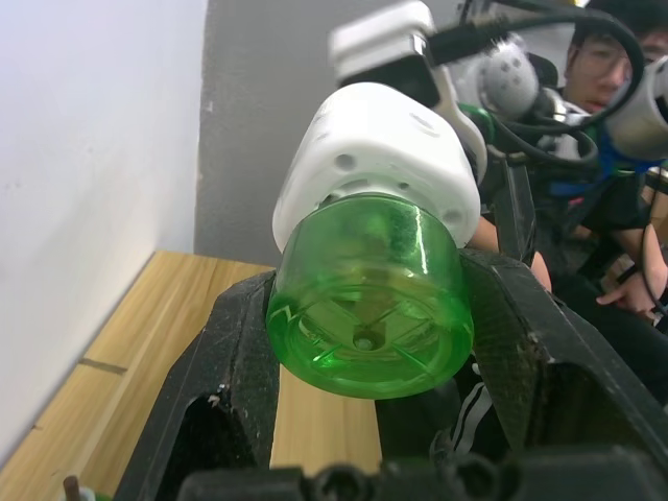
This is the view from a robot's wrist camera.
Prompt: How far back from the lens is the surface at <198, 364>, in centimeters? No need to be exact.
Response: Somewhere near 7 cm.

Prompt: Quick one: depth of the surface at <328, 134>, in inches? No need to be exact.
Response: The camera is 4 in from the surface at <328, 134>.

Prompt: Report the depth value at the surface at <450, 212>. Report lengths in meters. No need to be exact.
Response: Depth: 0.12 m.

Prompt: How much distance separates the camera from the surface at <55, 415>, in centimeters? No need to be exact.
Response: 32 cm.

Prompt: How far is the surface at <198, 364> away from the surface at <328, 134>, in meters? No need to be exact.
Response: It comes to 0.07 m.

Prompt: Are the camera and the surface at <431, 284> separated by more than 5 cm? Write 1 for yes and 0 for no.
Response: 1

